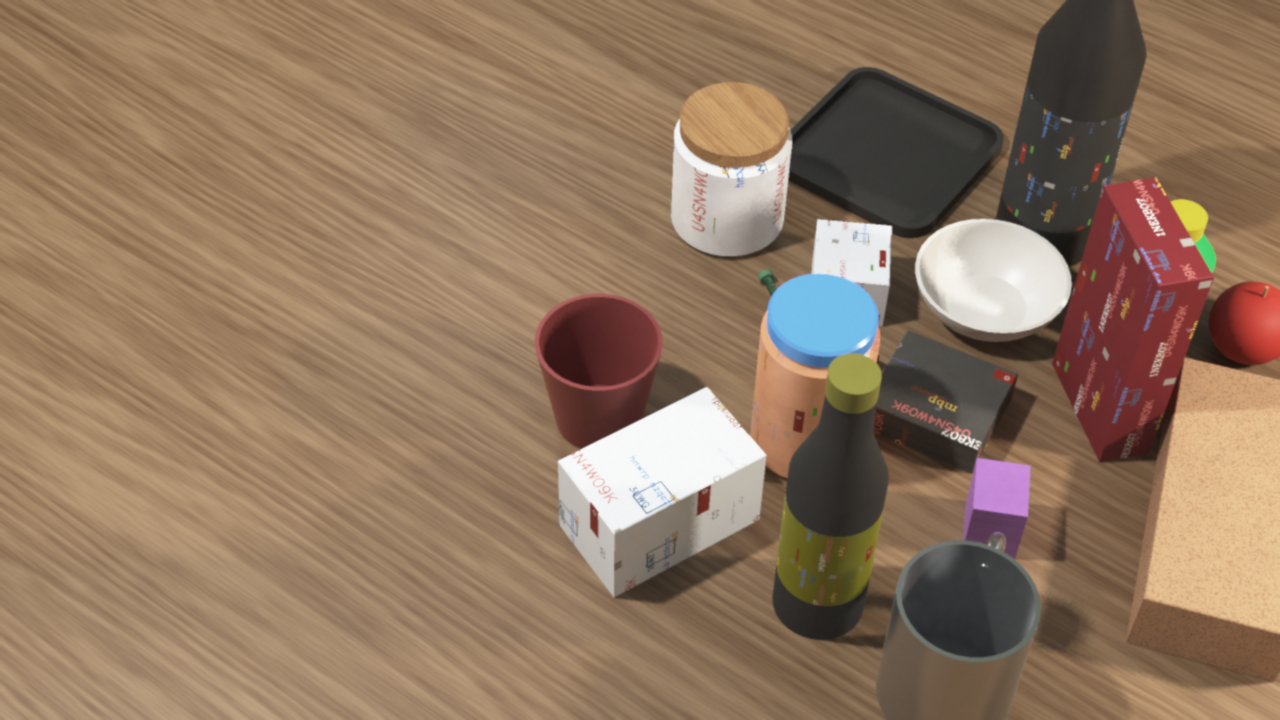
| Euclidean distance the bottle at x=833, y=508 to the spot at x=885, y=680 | 0.4 ft |
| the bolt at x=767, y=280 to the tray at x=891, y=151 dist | 0.6 ft |
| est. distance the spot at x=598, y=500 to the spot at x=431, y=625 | 0.5 ft |
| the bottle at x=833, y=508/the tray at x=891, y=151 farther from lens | The tray |
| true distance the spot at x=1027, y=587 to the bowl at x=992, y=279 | 1.2 ft |
